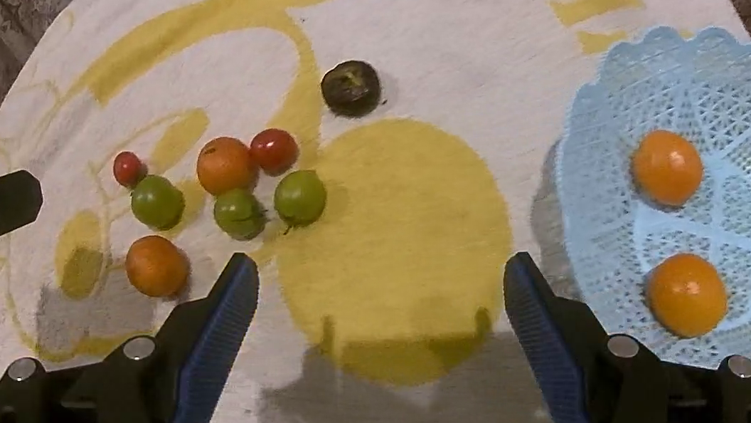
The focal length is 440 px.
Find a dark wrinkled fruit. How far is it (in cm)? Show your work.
Location: (352, 89)
Endpoints: (321, 88), (380, 88)
Size in pixels = 380 − 321 = 59 px
Actual size ≈ 3.8 cm
Depth = focal length × actual size / size in pixels = 440 × 3.8 / 59 = 28.3 cm
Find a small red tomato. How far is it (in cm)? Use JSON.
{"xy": [273, 147], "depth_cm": 26.2}
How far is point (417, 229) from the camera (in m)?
0.23
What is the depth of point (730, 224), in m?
0.18
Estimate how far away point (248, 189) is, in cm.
26.6
